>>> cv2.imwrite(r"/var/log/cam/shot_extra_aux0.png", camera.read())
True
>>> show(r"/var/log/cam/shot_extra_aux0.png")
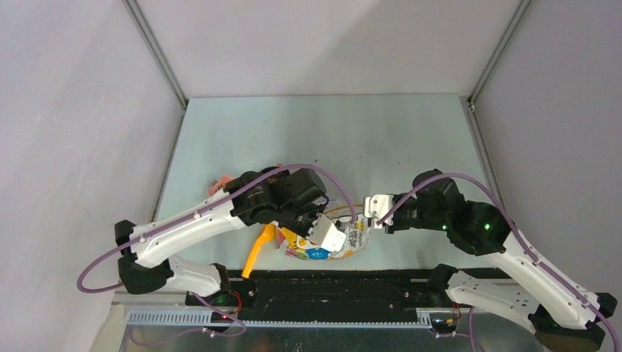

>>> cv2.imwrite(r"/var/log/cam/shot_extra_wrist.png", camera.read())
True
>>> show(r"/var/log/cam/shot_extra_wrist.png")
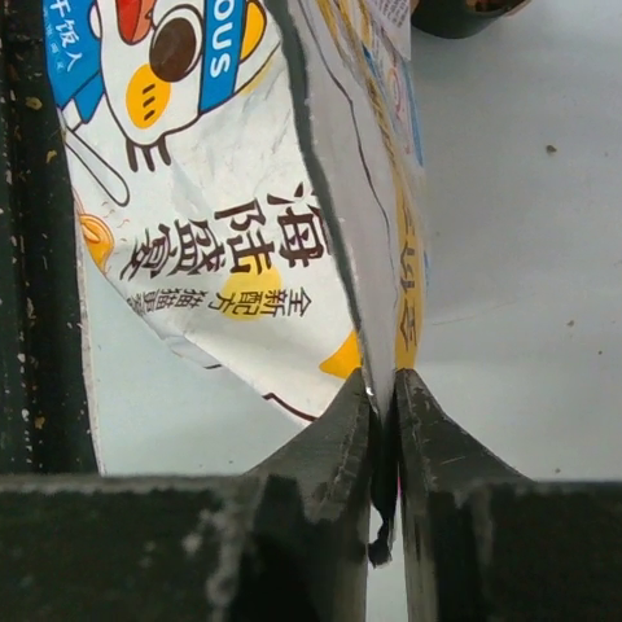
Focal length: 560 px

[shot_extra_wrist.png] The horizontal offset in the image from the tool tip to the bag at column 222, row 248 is 57 millimeters to the left.
